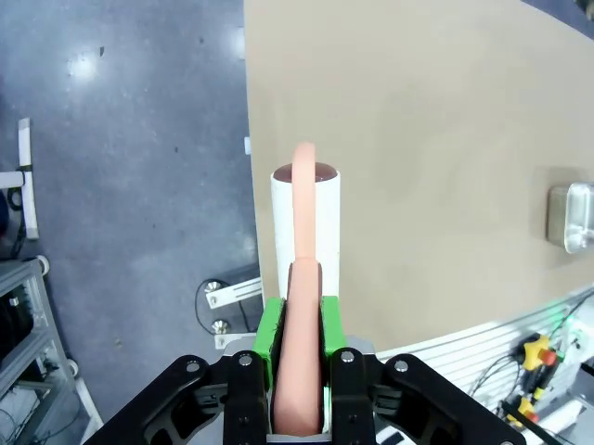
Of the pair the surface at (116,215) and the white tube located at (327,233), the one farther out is the surface at (116,215).
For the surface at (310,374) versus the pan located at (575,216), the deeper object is the pan located at (575,216).
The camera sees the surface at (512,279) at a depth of 50.6cm.
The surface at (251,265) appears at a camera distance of 131.1cm.
